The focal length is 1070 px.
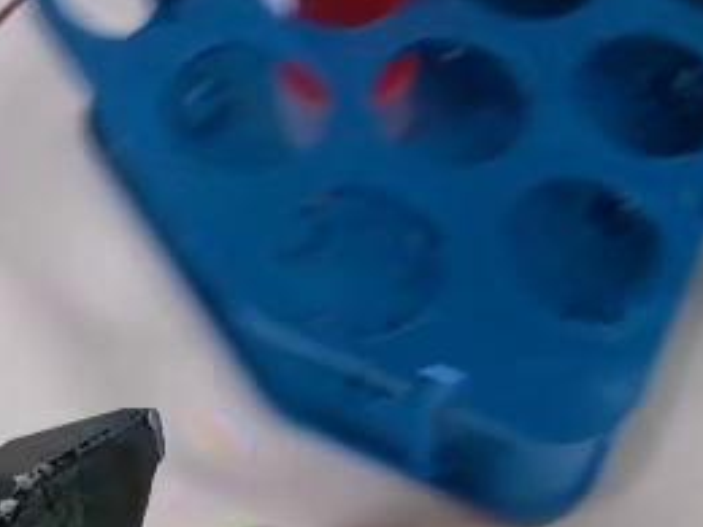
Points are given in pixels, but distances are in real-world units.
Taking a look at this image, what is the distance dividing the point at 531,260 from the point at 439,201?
0.02m

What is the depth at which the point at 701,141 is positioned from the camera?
19.0cm

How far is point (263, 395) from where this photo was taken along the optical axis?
0.21 meters

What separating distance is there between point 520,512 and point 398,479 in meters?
0.02

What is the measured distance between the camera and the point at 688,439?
0.20m

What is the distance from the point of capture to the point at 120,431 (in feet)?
0.30

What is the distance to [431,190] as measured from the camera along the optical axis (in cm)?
18.1

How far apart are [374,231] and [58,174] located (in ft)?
0.29

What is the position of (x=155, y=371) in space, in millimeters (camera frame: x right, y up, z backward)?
(-39, -22, -217)

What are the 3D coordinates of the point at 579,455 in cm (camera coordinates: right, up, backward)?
(4.3, -3.6, -19.5)

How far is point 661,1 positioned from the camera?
19.9 centimetres

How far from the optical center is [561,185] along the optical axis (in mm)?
184

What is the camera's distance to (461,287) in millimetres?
171

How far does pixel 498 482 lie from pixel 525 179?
0.06 meters

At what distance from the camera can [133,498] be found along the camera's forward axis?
0.10 meters

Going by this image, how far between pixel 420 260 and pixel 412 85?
41 millimetres

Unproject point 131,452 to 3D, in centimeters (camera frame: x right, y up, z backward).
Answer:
(-1.9, -1.7, -9.5)

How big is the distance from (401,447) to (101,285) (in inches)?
3.01
